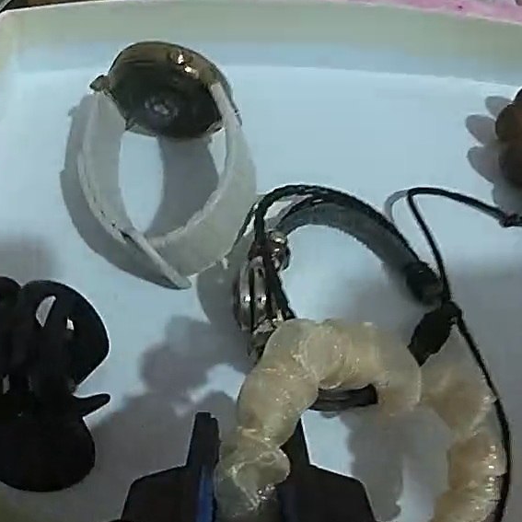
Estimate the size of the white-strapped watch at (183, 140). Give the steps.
True size ~ 5.7 cm
Endpoints: (106, 232), (229, 86)
Size in pixels = sqrt((229 - 106)**2 + (232 - 86)**2) = 191 px
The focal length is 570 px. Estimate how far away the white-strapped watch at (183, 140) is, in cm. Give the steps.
Distance = focal length * true size / size in pixels = 570 * 5.7 / 191 = 17.0 cm
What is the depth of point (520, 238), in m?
0.178
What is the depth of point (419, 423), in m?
0.145
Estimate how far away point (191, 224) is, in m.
0.146
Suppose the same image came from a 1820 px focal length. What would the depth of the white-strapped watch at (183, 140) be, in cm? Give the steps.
Distance = focal length * true size / size in pixels = 1820 * 5.7 / 191 = 54.3 cm
